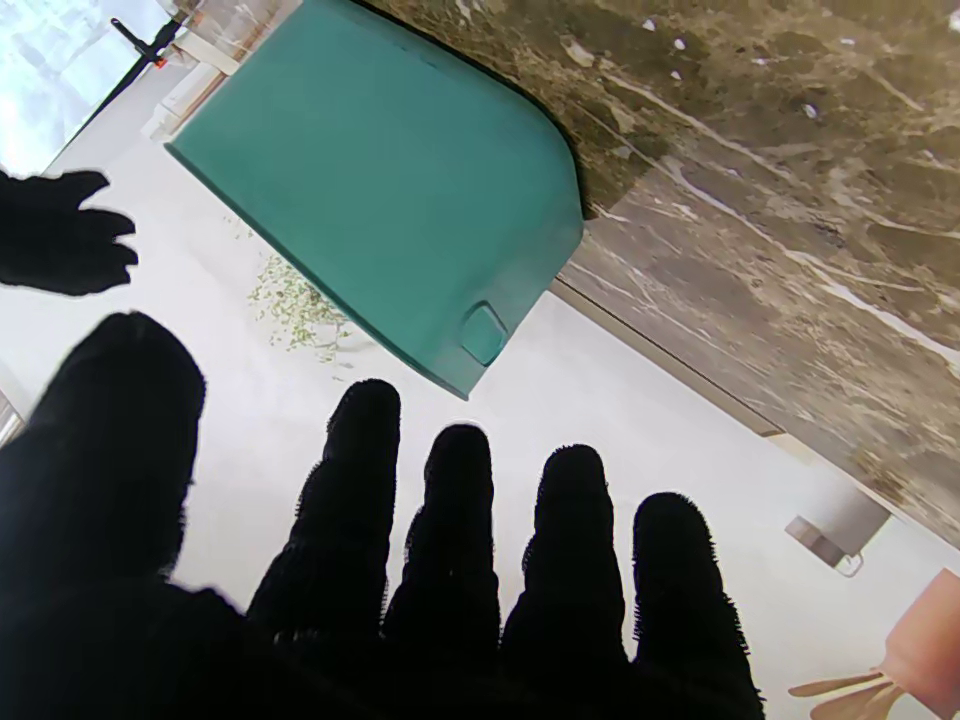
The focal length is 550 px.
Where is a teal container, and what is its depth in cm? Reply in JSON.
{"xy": [384, 161], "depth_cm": 28.7}
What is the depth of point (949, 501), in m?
0.333
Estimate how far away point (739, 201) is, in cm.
23.6
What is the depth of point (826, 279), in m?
0.239
